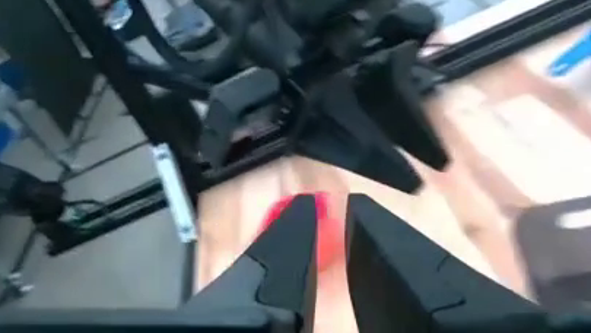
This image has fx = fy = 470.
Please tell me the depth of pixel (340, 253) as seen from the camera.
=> 56.2 centimeters
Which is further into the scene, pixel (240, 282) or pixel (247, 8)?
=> pixel (247, 8)
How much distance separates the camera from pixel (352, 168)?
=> 27.9 centimeters
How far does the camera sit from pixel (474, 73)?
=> 74.4 centimeters
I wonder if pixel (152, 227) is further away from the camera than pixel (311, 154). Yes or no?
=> yes
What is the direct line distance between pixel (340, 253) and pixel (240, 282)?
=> 50.6 centimeters
